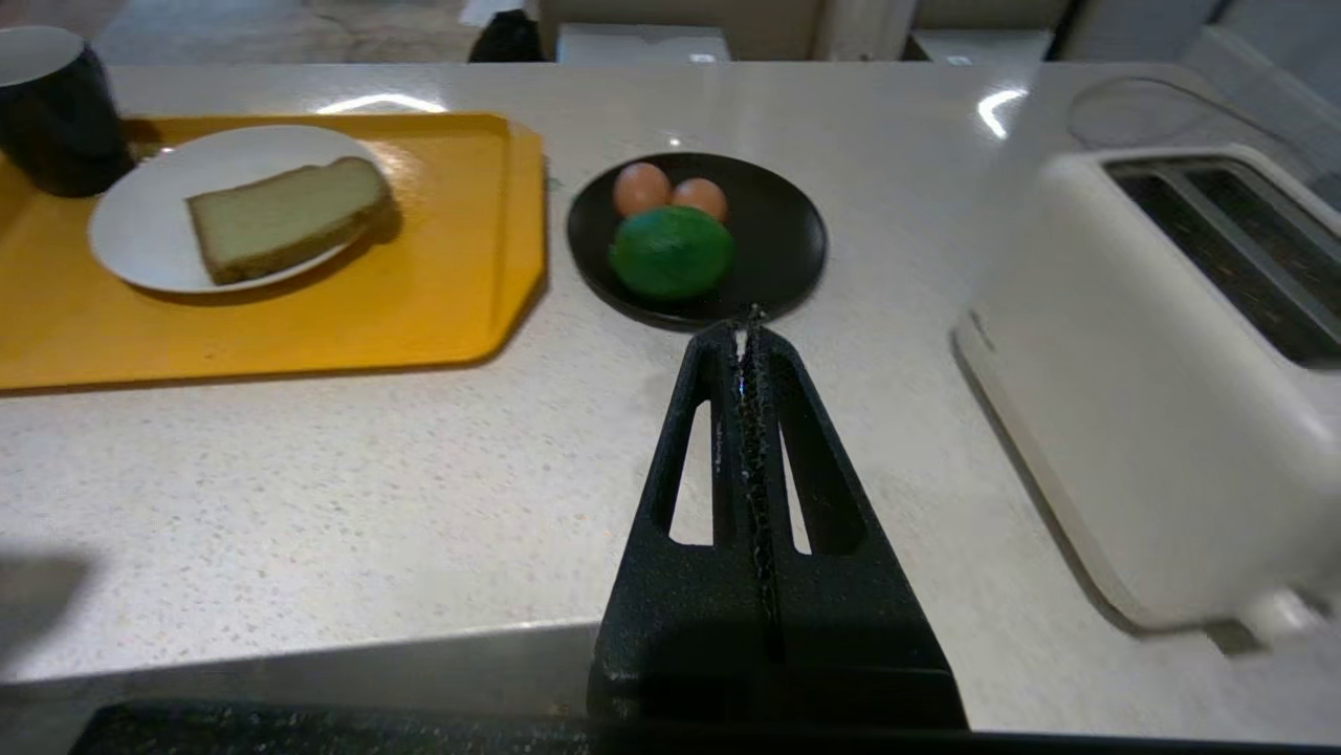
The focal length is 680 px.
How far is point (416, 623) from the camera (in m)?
0.347
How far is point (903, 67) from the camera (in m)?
0.731
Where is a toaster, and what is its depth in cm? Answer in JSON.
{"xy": [1163, 389], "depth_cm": 31.0}
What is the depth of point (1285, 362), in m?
0.275
